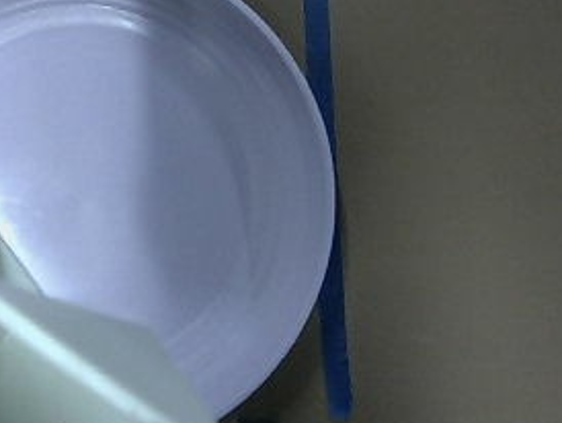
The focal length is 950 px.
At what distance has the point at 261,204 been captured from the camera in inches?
14.82

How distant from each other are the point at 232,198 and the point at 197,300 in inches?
1.70

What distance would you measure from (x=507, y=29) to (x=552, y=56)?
0.021 m

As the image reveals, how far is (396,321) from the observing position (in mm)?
399

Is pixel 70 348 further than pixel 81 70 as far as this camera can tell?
No

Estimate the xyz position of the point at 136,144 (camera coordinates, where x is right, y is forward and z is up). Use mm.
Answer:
(-57, 374, 26)

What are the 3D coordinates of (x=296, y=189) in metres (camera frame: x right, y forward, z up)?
(0.006, 0.371, 0.008)

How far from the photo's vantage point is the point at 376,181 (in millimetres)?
392

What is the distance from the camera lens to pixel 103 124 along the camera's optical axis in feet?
1.220

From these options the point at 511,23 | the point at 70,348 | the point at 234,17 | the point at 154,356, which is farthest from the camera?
the point at 511,23

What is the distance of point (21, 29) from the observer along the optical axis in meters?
0.361

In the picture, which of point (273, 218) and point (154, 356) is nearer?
point (154, 356)

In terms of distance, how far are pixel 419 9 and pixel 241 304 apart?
0.138 meters

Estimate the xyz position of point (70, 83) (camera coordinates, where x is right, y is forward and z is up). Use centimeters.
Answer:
(-8.3, 36.8, 5.1)

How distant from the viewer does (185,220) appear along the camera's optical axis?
1.242 feet

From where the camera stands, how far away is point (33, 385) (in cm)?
18.4

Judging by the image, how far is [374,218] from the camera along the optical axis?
39.4cm

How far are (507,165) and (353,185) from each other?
0.205 ft

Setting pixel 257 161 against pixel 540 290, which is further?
pixel 540 290

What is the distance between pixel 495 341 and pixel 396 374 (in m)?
0.042

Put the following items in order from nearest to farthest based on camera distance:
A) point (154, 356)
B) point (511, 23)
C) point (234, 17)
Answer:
point (154, 356)
point (234, 17)
point (511, 23)

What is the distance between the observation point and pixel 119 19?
36.3 centimetres

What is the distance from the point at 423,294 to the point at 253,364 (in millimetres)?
77
